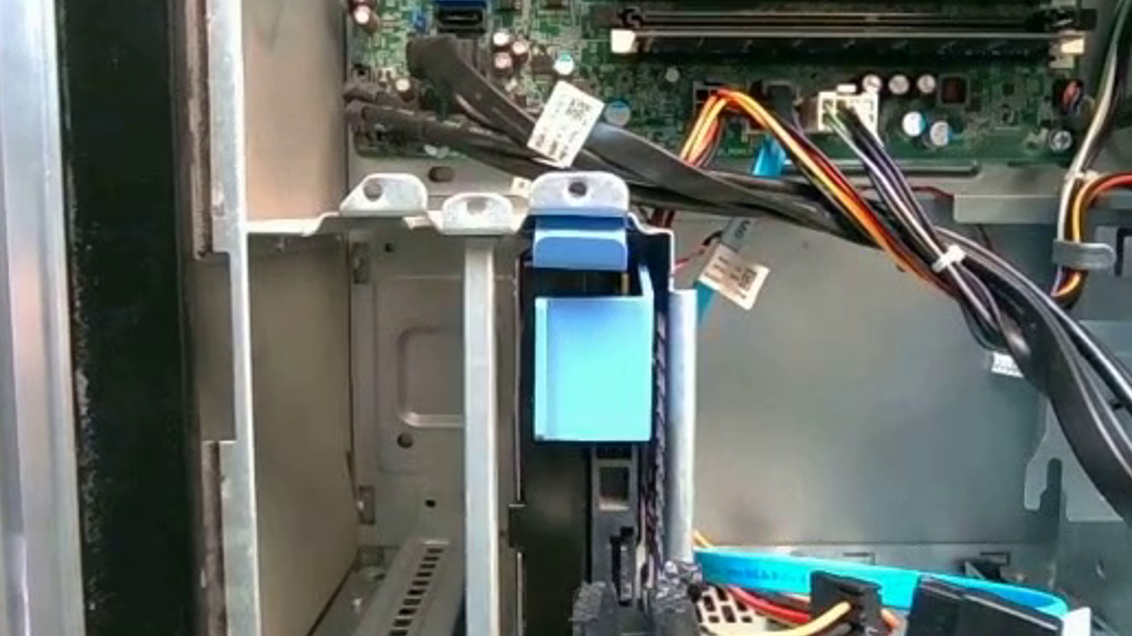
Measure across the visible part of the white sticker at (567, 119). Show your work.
True size ≈ 2.1 cm
Edges: (547, 158), (583, 90)
Size in pixels = √((583 − 547)² + (158 − 90)²) = 77 px
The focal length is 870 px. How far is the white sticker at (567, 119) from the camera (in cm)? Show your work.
Distance = focal length × true size ÷ size in pixels = 870 × 2.1 ÷ 77 = 23.7 cm
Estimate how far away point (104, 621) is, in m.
0.142
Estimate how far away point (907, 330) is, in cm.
31.8
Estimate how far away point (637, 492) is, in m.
0.163
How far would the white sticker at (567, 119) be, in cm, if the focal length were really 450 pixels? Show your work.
Distance = focal length × true size ÷ size in pixels = 450 × 2.1 ÷ 77 = 12.3 cm
